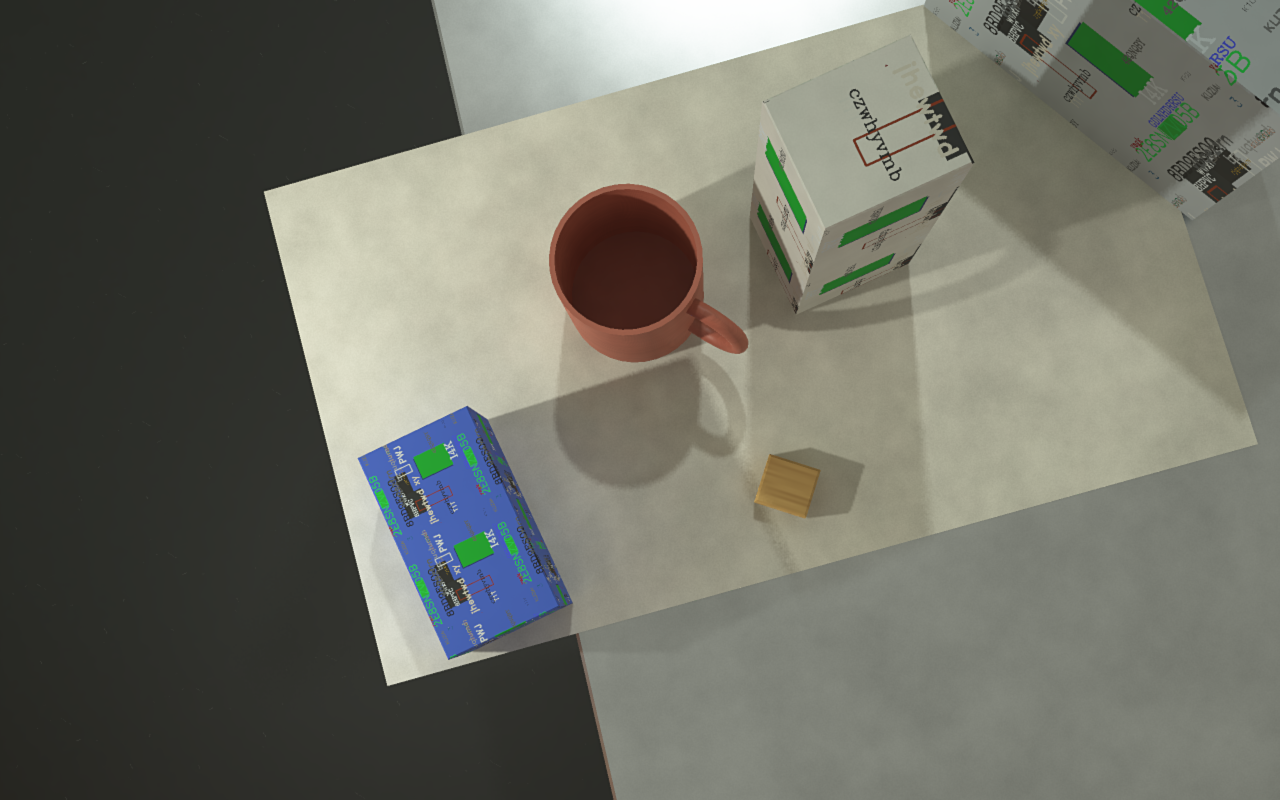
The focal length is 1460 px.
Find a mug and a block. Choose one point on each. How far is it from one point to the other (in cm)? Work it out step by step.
Mug: at (635, 275), depth ~ 89.0 cm
Block: at (787, 486), depth ~ 86.0 cm
Difference in the image plane ~ 15.5 cm
Depth difference = 89.0 - 86.0 = 3.0 cm
Total distance = sqrt(difference in the image plane**2 + depth difference**2) = sqrt(15.5**2 + 3.0**2) = 15.8 cm
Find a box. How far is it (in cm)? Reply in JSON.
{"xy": [854, 172], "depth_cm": 66.6}
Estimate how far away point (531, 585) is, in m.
0.800
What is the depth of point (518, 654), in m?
1.800
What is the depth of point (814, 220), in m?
0.678
